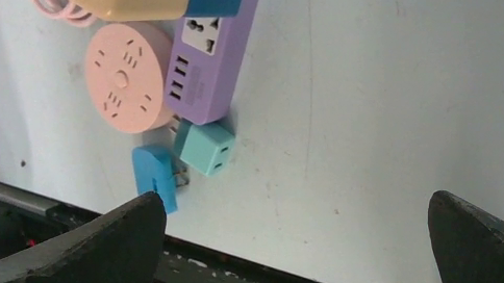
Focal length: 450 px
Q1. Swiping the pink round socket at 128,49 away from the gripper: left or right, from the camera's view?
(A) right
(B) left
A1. (B) left

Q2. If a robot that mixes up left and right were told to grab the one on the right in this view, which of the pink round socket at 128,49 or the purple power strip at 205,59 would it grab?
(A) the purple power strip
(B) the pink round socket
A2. (B) the pink round socket

